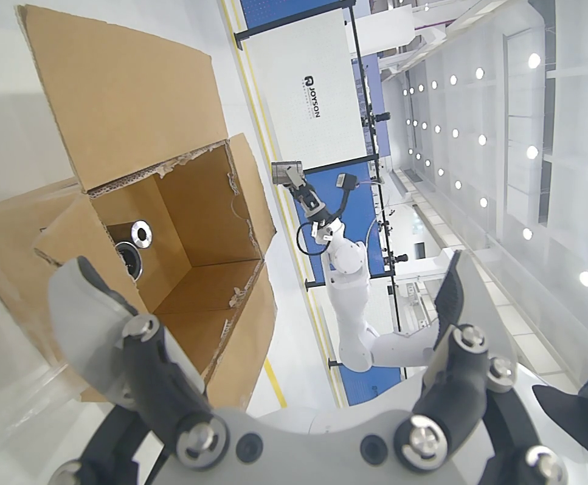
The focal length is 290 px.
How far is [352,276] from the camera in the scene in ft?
2.286

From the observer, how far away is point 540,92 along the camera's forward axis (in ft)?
14.872

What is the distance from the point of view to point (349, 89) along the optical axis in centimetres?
275.5

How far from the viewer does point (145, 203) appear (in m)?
0.490

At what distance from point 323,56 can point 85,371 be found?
124.86 inches

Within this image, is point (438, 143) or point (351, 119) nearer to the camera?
point (351, 119)

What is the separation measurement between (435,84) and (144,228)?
882.0cm

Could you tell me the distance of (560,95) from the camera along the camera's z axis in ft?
13.707

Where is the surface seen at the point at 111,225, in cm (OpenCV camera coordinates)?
(-25.5, -2.3, 41.8)

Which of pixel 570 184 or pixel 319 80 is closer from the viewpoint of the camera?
pixel 319 80

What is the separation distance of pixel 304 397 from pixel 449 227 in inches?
241.26

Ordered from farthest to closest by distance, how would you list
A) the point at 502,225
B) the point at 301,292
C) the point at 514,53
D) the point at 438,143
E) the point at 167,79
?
the point at 438,143 → the point at 502,225 → the point at 514,53 → the point at 301,292 → the point at 167,79

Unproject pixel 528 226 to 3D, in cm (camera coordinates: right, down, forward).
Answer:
(461.1, -32.0, 532.6)

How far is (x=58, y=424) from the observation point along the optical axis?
0.317 meters

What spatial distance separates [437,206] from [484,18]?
4.178 meters

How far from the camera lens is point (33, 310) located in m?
0.286

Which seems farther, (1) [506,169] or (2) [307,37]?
(1) [506,169]

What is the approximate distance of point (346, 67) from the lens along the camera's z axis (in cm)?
268.1

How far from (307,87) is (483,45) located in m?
5.298

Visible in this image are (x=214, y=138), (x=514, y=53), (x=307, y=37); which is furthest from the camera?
(x=514, y=53)

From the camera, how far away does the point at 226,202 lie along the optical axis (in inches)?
20.57

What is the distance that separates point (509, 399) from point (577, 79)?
6.195 metres

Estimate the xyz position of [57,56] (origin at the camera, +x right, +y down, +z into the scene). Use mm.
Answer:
(-148, -116, 180)
